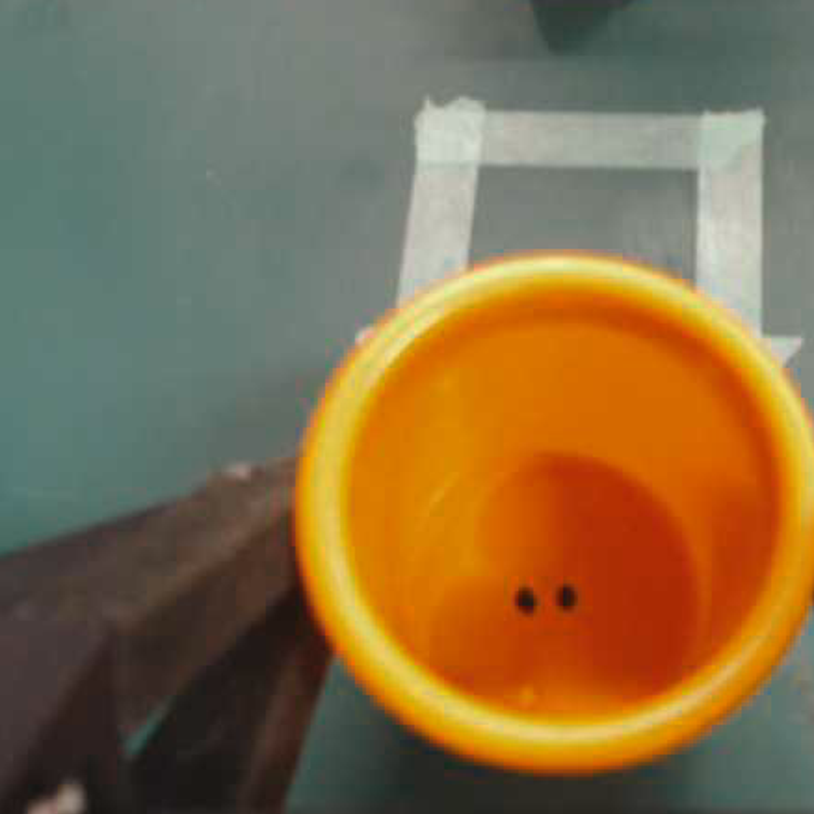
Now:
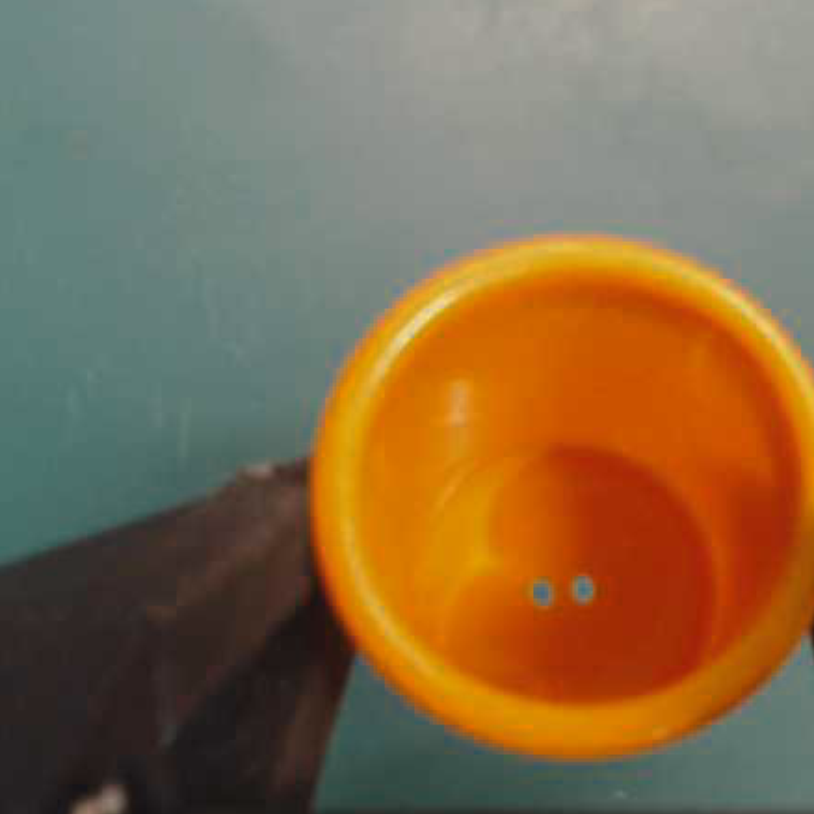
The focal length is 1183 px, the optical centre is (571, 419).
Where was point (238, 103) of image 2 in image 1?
out of view
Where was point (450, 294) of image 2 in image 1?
moved
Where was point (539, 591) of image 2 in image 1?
moved
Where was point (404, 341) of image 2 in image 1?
moved
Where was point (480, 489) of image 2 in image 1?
moved
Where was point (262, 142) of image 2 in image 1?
out of view
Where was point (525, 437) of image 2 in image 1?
moved
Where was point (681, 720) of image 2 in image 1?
moved
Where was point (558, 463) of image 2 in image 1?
moved
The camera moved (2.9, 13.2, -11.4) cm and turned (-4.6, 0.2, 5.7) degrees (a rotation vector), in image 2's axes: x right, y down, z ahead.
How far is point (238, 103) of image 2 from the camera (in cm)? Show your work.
Same point in image 1: out of view, so can't triangulate
Estimated depth ≈ 27.2 cm
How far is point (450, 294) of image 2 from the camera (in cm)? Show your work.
Same point in image 1: it moved, so can't triangulate
Estimated depth ≈ 13.3 cm
